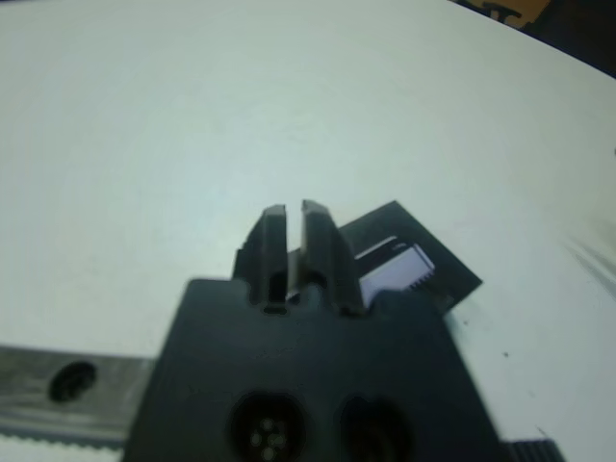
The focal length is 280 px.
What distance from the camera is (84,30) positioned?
0.278 m

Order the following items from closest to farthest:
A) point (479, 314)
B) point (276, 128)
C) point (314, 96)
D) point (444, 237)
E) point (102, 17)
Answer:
point (479, 314) → point (444, 237) → point (276, 128) → point (314, 96) → point (102, 17)

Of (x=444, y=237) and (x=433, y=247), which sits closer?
(x=433, y=247)

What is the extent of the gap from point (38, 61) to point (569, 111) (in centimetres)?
52.3

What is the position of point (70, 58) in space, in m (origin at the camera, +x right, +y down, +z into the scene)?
(-0.191, -0.151, 0.241)

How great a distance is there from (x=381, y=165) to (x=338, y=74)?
134 mm

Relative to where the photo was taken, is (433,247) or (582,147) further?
(582,147)

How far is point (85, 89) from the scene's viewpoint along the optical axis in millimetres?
213

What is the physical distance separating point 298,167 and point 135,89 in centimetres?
14.8

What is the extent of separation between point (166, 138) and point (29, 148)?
0.078m

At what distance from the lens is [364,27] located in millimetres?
373

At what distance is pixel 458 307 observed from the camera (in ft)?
0.454

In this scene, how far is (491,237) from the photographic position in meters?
0.171

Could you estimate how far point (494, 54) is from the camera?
1.237 feet

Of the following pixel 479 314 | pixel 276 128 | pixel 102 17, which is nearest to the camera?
pixel 479 314

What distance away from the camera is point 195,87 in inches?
9.17

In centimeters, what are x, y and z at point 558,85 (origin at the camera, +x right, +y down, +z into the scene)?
(33.6, -18.5, 34.6)

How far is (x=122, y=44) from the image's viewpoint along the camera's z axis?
0.874ft

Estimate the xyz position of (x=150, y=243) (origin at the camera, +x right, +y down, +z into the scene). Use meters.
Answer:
(-0.069, 0.006, 0.139)

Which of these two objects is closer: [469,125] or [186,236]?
[186,236]

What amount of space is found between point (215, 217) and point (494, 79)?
0.364 m

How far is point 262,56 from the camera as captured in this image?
28.2 cm

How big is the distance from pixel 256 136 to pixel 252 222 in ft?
0.259
